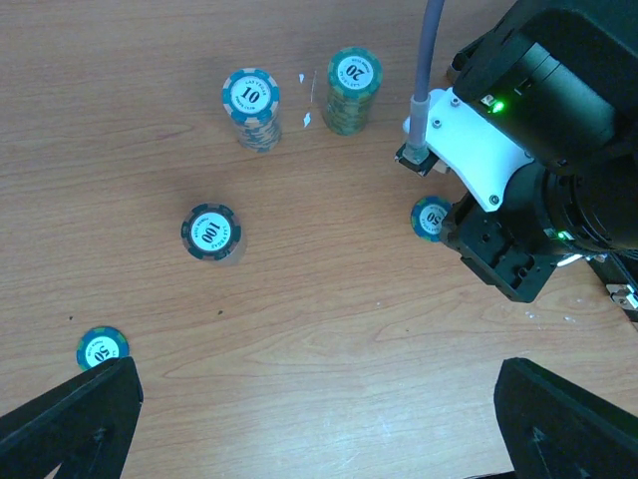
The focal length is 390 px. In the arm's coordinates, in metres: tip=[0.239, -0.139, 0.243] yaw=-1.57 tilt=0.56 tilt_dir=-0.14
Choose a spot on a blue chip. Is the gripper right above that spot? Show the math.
Blue chip: pixel (431, 210)
Where the gripper would land: (294, 317)
Error right in the picture ~ 0.117 m
Error up in the picture ~ 0.091 m
Picture right, in the arm's axes = (cos(yaw), sin(yaw)) = (cos(-1.57), sin(-1.57)) = (0.001, -1.000)
Picture up, in the arm's axes = (-sin(yaw), cos(yaw)) = (1.000, 0.001)
Move = error right * picture right + error up * picture up = 0.117 * (0.001, -1.000) + 0.091 * (1.000, 0.001) = (0.091, -0.117) m
New position = tip + move = (0.239, -0.139) + (0.091, -0.117) = (0.330, -0.256) m
Length of the move = sqrt(0.091**2 + (-0.117)**2) = 0.148 m
Lined up (within 0.02 m)? 0.148 >= 0.02, so no
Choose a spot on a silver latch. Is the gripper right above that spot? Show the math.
Silver latch: pixel (623, 293)
Where the gripper would land: (294, 317)
Error right in the picture ~ 0.274 m
Error up in the picture ~ 0.020 m
Picture right, in the arm's axes = (cos(yaw), sin(yaw)) = (cos(-1.57), sin(-1.57)) = (0.001, -1.000)
Picture up, in the arm's axes = (-sin(yaw), cos(yaw)) = (1.000, 0.001)
Move = error right * picture right + error up * picture up = 0.274 * (0.001, -1.000) + 0.020 * (1.000, 0.001) = (0.020, -0.274) m
New position = tip + move = (0.239, -0.139) + (0.020, -0.274) = (0.259, -0.413) m
Length of the move = sqrt(0.020**2 + (-0.274)**2) = 0.275 m
Lined up (within 0.02 m)? 0.275 >= 0.02, so no
